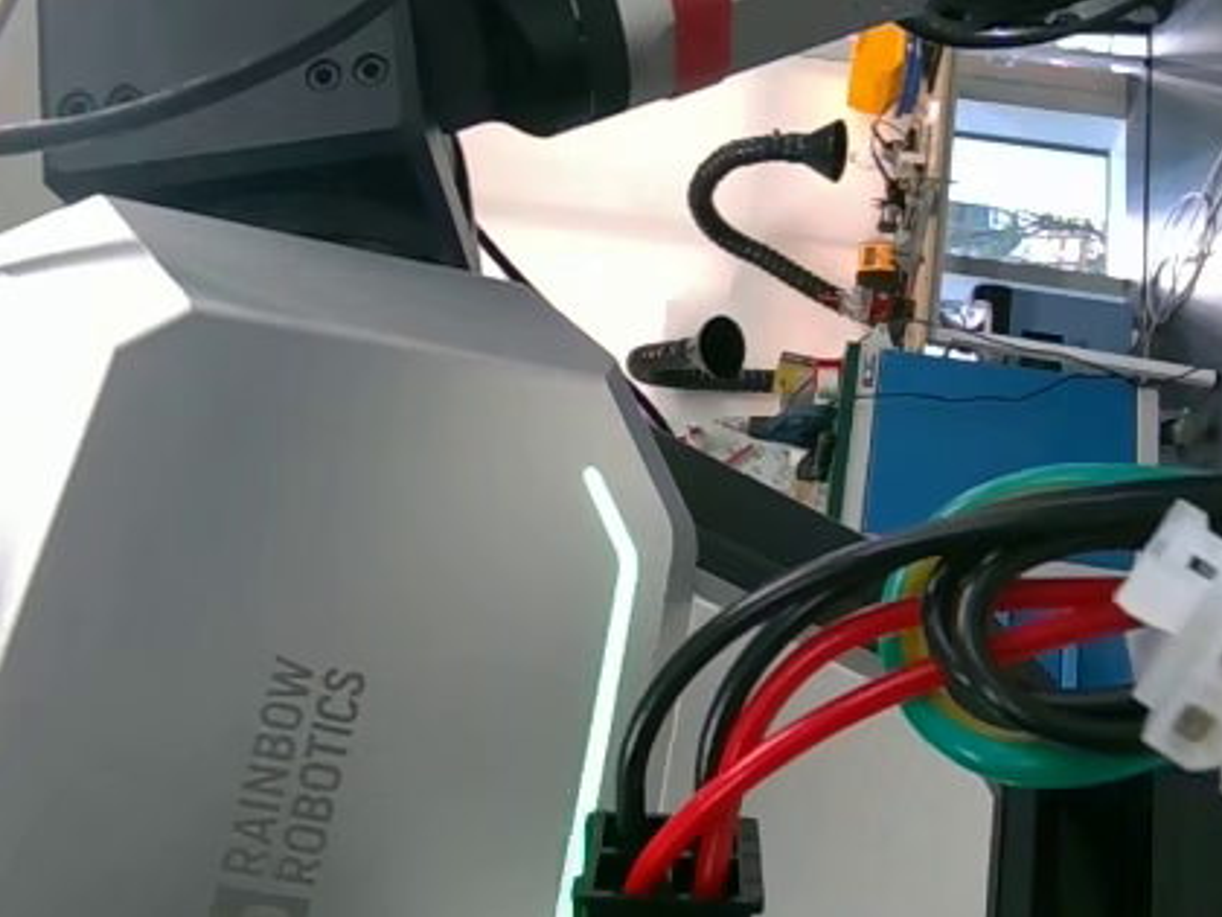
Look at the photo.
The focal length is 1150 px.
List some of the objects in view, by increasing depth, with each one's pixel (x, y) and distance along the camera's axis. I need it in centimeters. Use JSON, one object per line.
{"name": "black flexible hose", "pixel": [824, 149], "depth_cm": 302.0}
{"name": "black flexible hose", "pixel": [711, 359], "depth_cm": 316.6}

